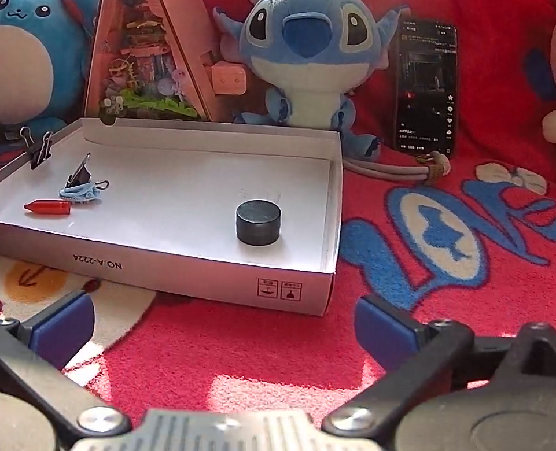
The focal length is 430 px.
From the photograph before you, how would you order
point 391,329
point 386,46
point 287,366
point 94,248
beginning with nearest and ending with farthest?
1. point 391,329
2. point 287,366
3. point 94,248
4. point 386,46

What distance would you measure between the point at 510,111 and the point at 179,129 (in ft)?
1.295

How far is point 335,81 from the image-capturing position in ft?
1.350

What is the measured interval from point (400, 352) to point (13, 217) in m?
0.344

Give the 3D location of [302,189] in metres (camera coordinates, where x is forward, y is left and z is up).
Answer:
(0.390, -0.023, 0.033)

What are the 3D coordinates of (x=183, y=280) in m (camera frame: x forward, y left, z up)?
(0.261, 0.058, -0.035)

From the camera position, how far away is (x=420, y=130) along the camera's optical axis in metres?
0.474

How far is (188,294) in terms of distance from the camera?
268mm

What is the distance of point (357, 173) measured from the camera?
42.5 cm

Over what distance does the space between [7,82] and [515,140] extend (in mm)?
604

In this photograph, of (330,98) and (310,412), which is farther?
(330,98)

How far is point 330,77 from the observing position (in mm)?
407

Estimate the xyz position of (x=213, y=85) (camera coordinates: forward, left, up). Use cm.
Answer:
(45.6, 7.0, 15.5)

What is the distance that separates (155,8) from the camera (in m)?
0.388

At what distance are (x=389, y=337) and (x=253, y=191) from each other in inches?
11.17

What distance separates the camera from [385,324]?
4.49 inches

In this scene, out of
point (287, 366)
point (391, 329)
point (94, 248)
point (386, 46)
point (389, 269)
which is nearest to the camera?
point (391, 329)

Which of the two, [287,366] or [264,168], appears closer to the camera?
[287,366]

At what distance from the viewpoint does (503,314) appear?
259 mm

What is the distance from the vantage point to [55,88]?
44.0 centimetres

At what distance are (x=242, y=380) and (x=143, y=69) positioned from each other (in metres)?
0.369

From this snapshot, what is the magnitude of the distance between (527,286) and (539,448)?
27.8cm

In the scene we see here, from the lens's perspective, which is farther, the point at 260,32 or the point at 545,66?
the point at 545,66
